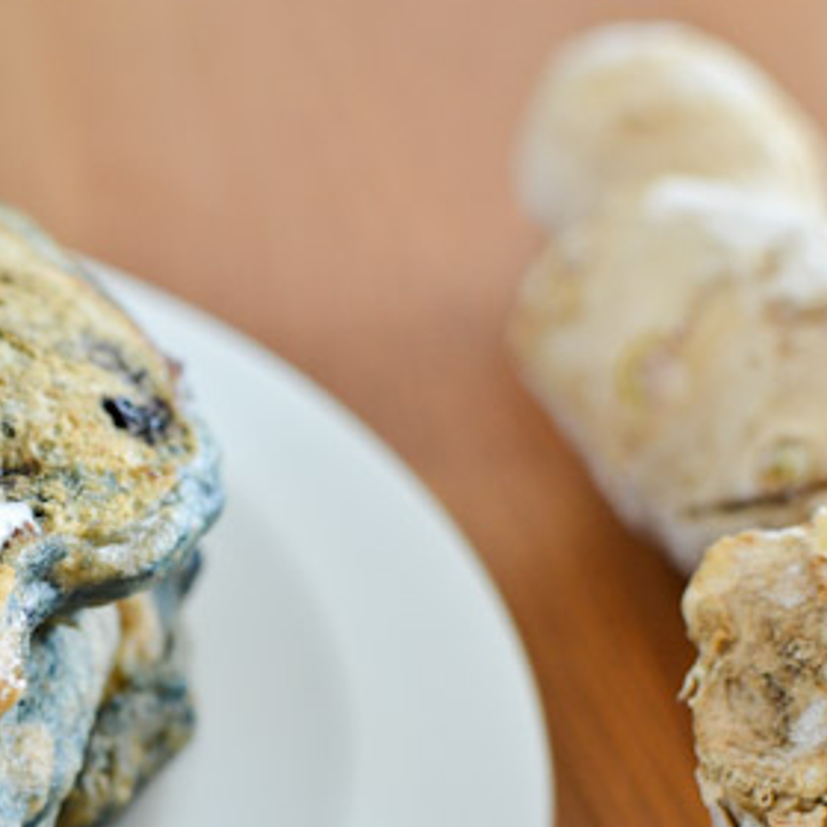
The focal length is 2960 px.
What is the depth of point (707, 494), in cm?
31.1
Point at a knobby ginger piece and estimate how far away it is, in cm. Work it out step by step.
Location: (660, 122)
Opposite edges: (524, 119), (816, 131)
Size in pixels = √((816 - 524)² + (131 - 119)²) = 292 px
Real size ≈ 3.6 cm
Distance from the camera = focal length · real size / size in pixels = 2960 · 3.6 / 292 = 36.5 cm
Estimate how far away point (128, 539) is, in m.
0.25
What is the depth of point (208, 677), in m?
0.30
